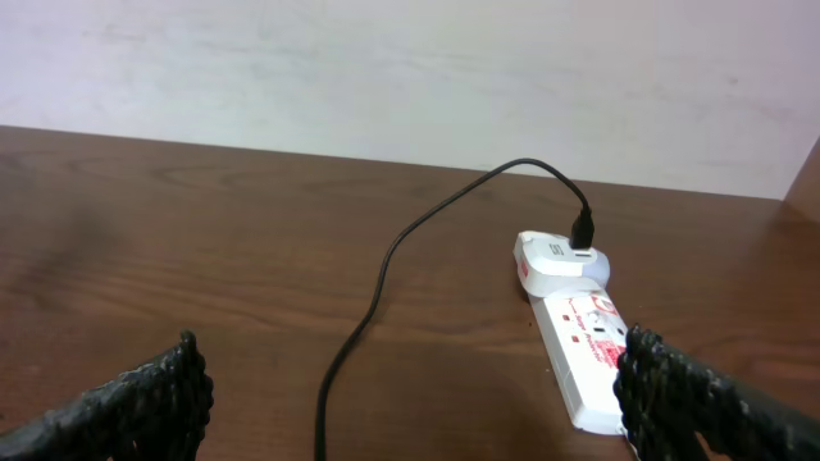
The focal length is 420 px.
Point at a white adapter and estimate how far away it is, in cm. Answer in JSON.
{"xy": [561, 273], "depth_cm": 33.1}
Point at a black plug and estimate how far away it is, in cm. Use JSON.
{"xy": [582, 234], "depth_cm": 34.3}
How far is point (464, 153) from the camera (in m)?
0.607
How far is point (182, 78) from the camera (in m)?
0.560
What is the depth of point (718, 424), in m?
0.065
